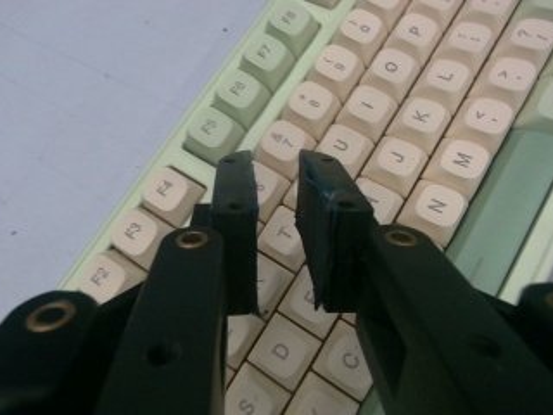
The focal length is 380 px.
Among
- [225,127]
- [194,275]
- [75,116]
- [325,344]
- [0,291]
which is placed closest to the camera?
[194,275]

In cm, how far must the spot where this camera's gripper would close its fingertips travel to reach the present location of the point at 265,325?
4.6

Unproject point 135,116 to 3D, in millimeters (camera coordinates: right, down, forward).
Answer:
(-76, -49, 197)

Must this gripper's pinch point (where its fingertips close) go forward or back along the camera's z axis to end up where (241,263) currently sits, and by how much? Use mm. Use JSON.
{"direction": "back", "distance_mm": 25}

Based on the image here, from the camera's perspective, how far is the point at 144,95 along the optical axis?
0.20 meters

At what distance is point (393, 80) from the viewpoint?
5.60 inches

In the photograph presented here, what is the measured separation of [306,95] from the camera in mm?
141

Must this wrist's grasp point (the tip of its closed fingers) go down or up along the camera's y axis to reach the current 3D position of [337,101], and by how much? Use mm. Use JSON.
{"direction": "up", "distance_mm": 36}

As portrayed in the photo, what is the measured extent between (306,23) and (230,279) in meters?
0.12

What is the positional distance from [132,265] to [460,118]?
127 mm

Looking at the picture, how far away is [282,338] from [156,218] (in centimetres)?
6.1

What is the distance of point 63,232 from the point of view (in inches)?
7.07

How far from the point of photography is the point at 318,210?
0.296ft

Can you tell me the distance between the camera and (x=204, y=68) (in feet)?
0.66

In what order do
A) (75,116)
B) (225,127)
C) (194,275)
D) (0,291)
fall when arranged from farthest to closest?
1. (75,116)
2. (0,291)
3. (225,127)
4. (194,275)

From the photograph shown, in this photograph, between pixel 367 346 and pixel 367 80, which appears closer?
pixel 367 346

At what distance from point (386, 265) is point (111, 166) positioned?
16.0 cm

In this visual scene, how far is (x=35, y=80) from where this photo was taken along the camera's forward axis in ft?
0.72

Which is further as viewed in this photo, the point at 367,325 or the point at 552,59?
the point at 552,59

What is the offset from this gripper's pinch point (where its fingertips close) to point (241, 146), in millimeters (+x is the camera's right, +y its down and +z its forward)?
(-13, -19, 38)

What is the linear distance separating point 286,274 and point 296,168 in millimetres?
38

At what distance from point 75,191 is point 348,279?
15.8 cm

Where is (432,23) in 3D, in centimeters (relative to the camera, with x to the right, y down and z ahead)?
(6.1, -7.2, 14.9)

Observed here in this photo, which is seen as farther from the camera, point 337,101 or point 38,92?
point 38,92

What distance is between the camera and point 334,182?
3.65 inches

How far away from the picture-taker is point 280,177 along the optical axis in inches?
5.30

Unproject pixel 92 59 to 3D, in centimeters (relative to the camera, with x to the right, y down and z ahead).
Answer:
(-11.0, -8.8, 21.7)
